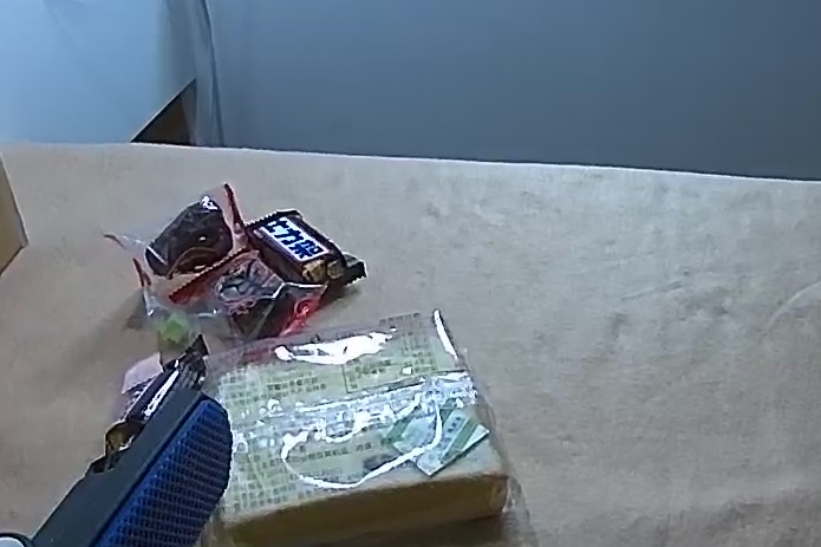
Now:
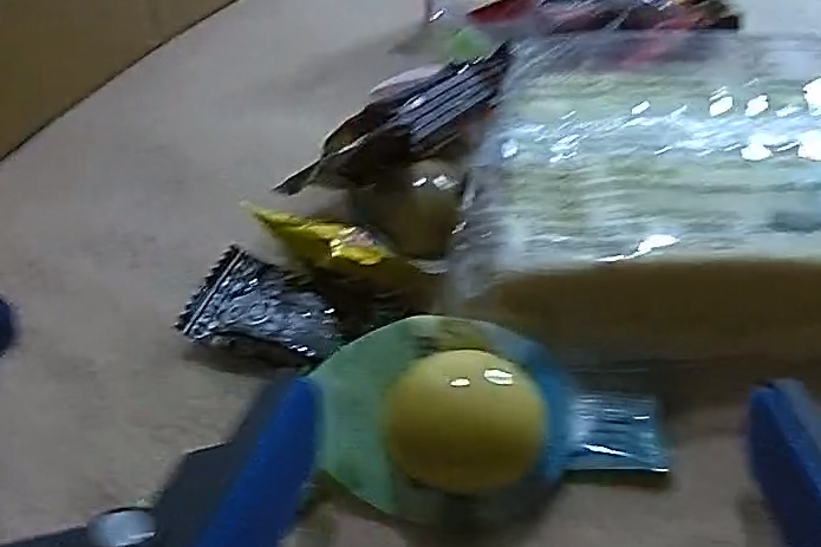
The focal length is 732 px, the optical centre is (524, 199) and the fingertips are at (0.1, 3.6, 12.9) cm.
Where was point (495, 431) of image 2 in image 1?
out of view
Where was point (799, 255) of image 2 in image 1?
[381, 485]
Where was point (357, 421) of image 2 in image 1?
out of view
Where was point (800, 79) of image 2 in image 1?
[377, 364]
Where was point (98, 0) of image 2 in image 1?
out of view
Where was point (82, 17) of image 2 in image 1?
out of view
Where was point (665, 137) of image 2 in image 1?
[300, 423]
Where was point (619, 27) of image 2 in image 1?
[268, 321]
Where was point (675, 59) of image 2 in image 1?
[301, 361]
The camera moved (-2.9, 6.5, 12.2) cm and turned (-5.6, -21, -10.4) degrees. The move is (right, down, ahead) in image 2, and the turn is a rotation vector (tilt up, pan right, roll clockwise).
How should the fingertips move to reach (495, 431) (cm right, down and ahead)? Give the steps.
In image 1: out of view, so can't triangulate
Estimated depth: about 12.1 cm
Right of the camera: about -0.5 cm
Down from the camera: about 4.0 cm
Offset = (right, down, depth) - fingertips = (-0.5, 4.0, 12.1) - (0.1, 3.6, 12.9) = (-0.6, 0.4, -0.8) cm
Would closing now pinch that exact spot? yes
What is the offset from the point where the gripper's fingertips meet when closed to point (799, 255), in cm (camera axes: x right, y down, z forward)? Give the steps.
In image 1: (381, 485)
Lens distortion: too large to triangulate
Estimated depth: about 13.6 cm
Right of the camera: about 5.4 cm
Down from the camera: about 1.1 cm
Offset = (right, down, depth) - fingertips = (5.4, 1.1, 13.6) - (0.1, 3.6, 12.9) = (5.3, -2.5, 0.7) cm
Would closing now pinch that exact spot? no
